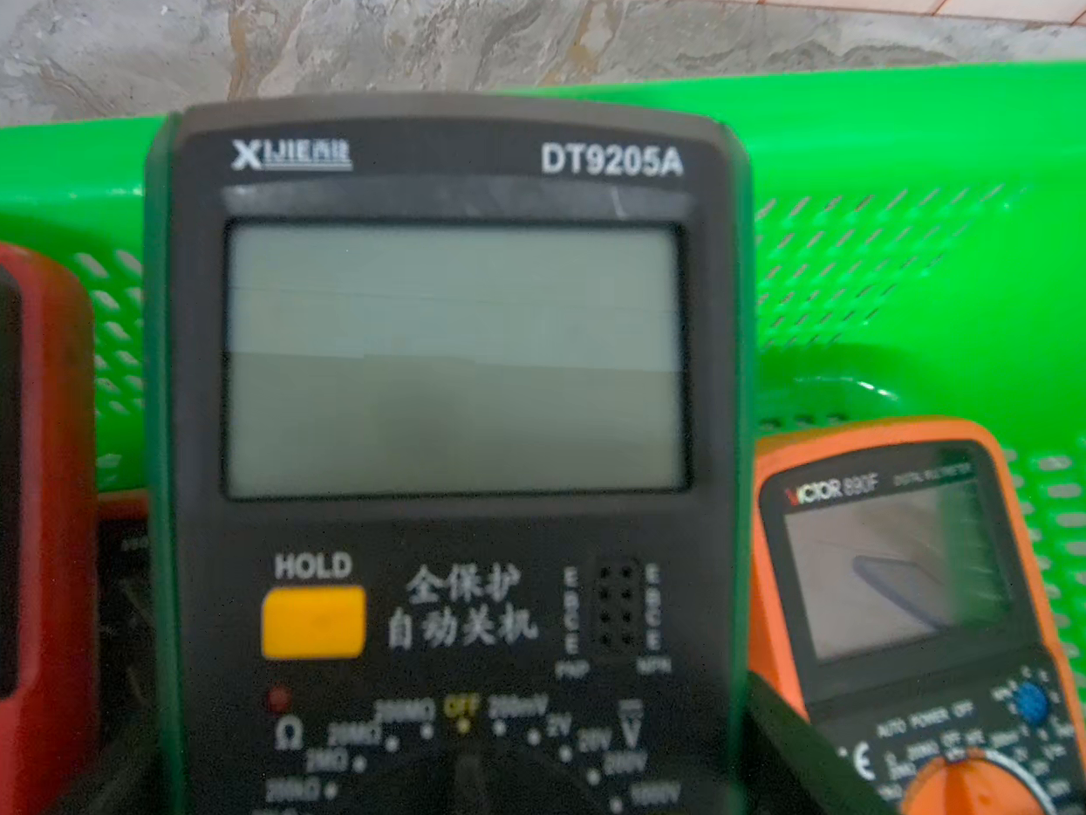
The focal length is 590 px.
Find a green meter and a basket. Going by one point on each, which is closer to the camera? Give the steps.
Green meter: at (449, 371), depth ≈ 6.6 cm
Basket: at (1036, 236), depth ≈ 12.5 cm
Compare the depths: 6.6 < 12.5
Closer to the camera: green meter
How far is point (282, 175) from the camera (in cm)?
6.5
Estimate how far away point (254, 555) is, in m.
0.063
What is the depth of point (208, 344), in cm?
6.4
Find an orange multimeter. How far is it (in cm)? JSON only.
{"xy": [903, 629], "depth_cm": 13.5}
